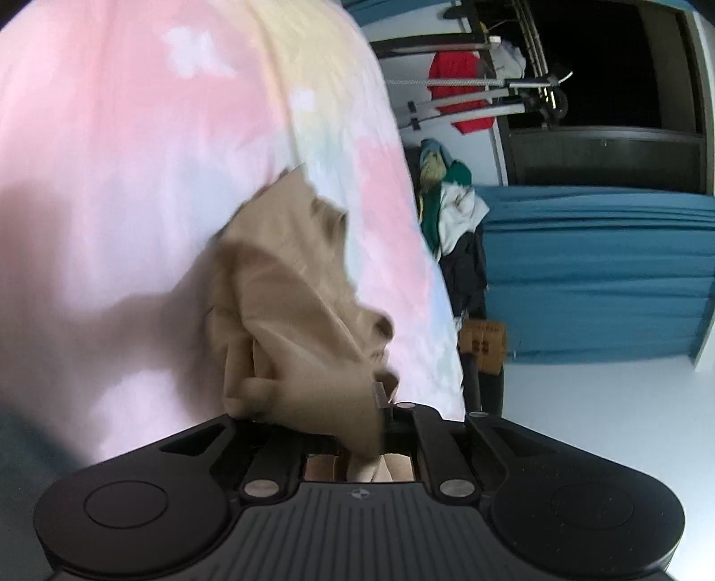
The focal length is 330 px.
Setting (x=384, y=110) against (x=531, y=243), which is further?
(x=531, y=243)

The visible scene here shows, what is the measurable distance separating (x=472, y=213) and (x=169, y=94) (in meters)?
1.37

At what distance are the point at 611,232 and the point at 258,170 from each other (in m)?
1.84

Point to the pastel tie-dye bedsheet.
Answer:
(134,157)

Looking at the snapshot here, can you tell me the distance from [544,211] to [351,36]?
1.39 metres

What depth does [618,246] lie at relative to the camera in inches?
56.20

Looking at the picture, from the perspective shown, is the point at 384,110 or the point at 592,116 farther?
the point at 592,116

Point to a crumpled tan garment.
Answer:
(291, 313)

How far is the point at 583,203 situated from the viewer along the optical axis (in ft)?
4.49

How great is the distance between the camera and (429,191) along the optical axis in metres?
1.34

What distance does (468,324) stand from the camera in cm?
181.4

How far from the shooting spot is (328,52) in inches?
17.46

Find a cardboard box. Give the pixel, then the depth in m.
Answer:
[485, 344], 1.815 m

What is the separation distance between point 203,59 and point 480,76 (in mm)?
1274

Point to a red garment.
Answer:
(465, 103)

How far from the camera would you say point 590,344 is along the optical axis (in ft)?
5.93

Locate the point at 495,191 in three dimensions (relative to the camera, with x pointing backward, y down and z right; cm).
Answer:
(-155.6, -59.9, 69.5)

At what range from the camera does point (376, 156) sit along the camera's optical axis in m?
0.60

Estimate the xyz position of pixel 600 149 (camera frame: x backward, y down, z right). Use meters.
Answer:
(-1.360, -0.896, 1.351)

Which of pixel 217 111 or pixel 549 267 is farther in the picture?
pixel 549 267

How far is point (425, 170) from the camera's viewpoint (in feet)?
4.54
